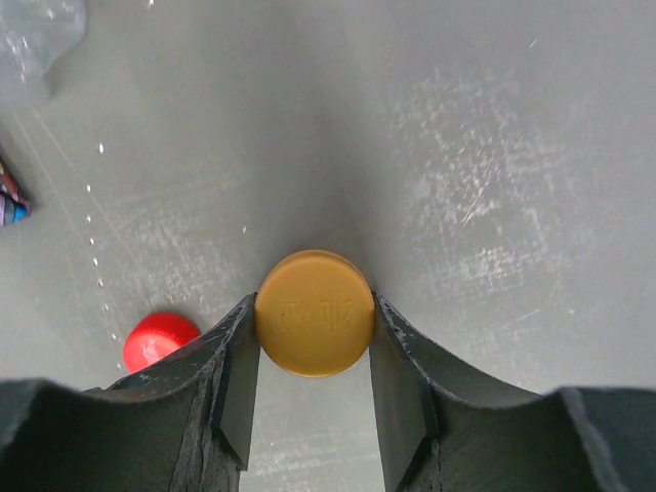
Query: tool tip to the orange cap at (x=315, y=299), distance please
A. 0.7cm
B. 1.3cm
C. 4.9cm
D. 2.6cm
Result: D. 2.6cm
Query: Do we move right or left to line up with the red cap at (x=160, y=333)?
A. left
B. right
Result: A. left
